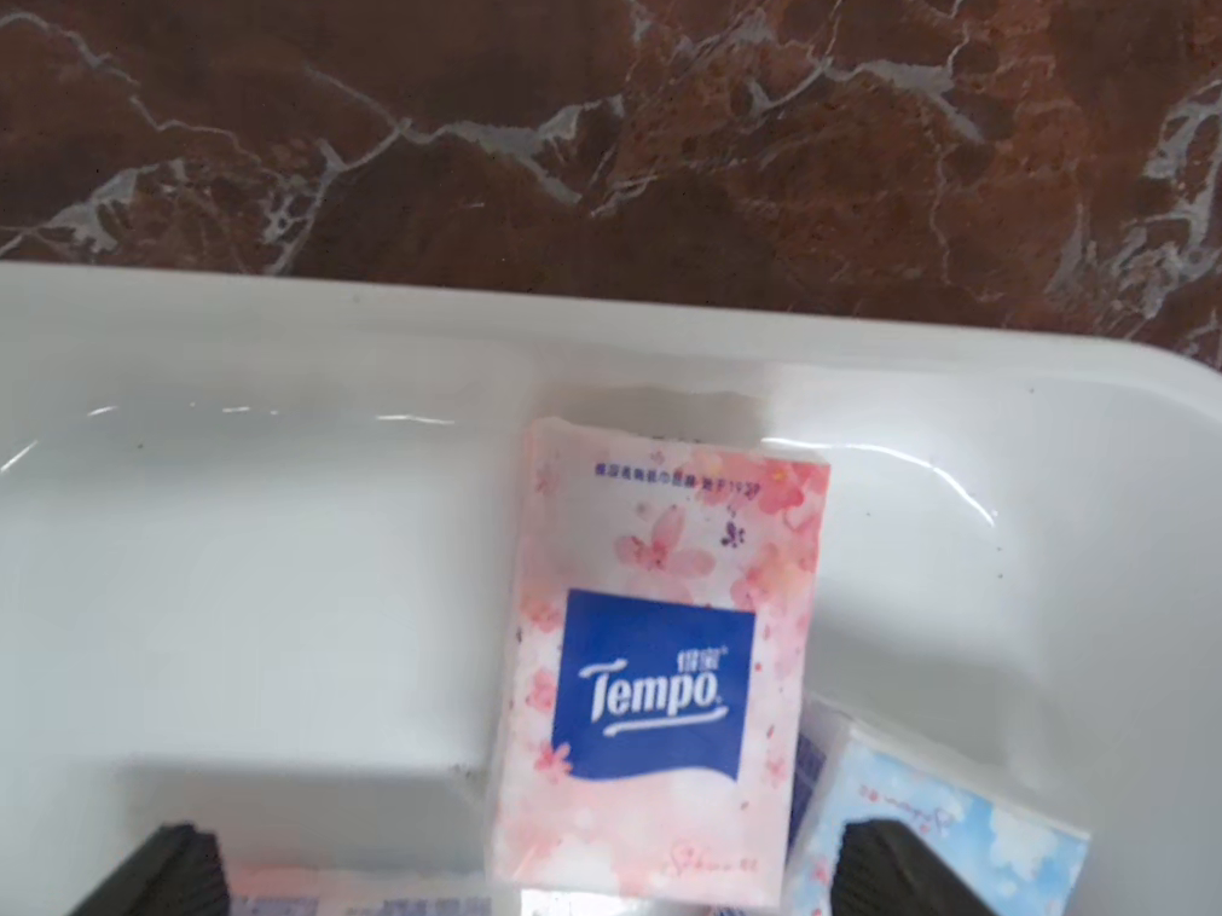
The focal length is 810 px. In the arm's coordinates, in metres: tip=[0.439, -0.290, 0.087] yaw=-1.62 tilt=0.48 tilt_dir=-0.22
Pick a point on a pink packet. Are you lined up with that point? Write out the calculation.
Pink packet: pixel (672, 538)
Spot straight below the gripper: (504, 723)
Offset right in the image ≈ 0.029 m
Offset up in the image ≈ 0.029 m
Image right, in the arm's axes = (cos(yaw), sin(yaw)) = (cos(-1.62), sin(-1.62)) = (-0.049, -0.999)
Image up, in the arm's axes = (-sin(yaw), cos(yaw)) = (0.999, -0.049)
Move = offset right × image right + offset up × image up = 0.029 × (-0.049, -0.999) + 0.029 × (0.999, -0.049) = (0.028, -0.030) m
Goal = tip + move = (0.439, -0.290) + (0.028, -0.030) = (0.467, -0.320) m
Distance to move = √(0.028² + (-0.030)²) = 0.041 m
Lined up (within 0.02 m)? 0.041 ≥ 0.02, so no
